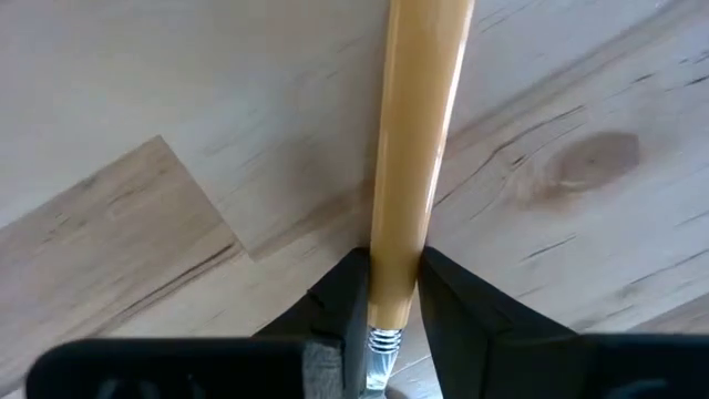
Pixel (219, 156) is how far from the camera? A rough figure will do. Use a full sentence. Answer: Looking through the camera, pixel (219, 156) is about 0.10m away.
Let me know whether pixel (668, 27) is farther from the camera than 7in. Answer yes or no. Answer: No
